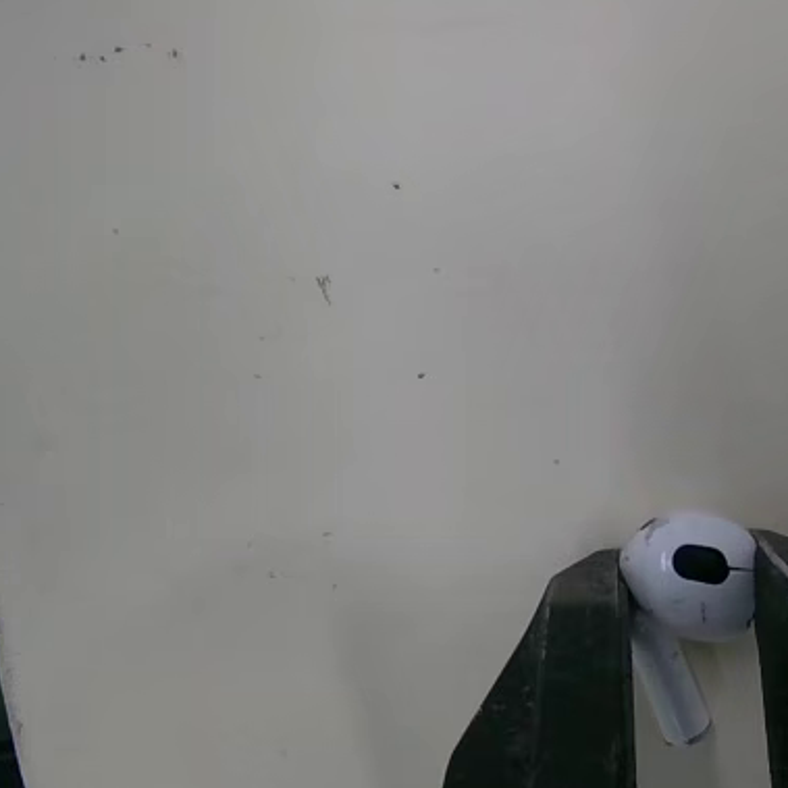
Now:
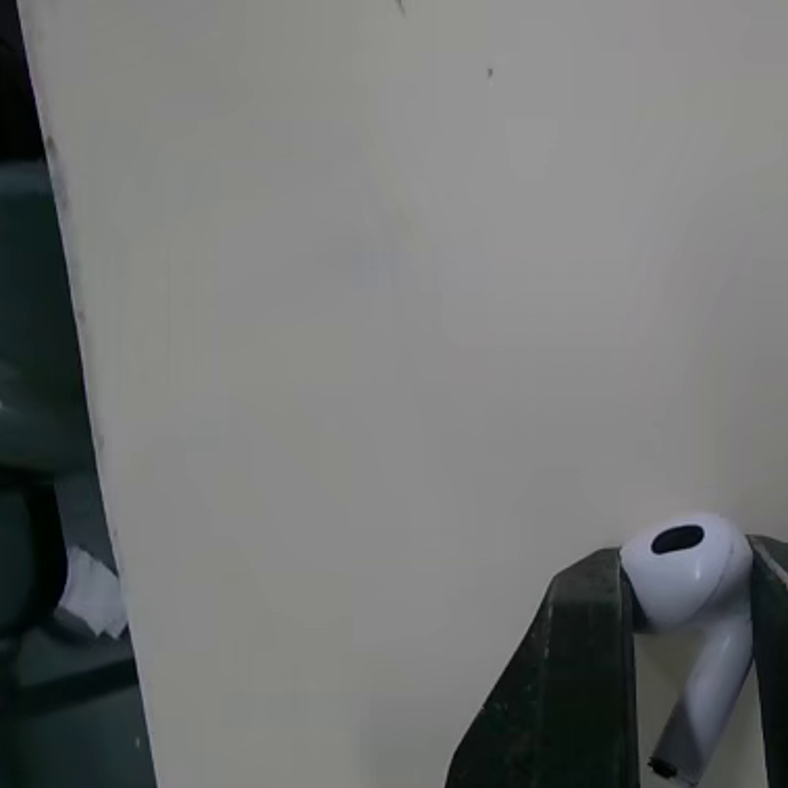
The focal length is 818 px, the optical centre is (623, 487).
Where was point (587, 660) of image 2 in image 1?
on the gripper
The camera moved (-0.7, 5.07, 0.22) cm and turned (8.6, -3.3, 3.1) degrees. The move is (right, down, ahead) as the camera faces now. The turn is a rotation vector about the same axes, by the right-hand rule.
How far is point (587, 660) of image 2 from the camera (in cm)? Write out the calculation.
Match in image 1: it moves with the camera, so can't triangulate
Estimated depth ≈ 7.2 cm
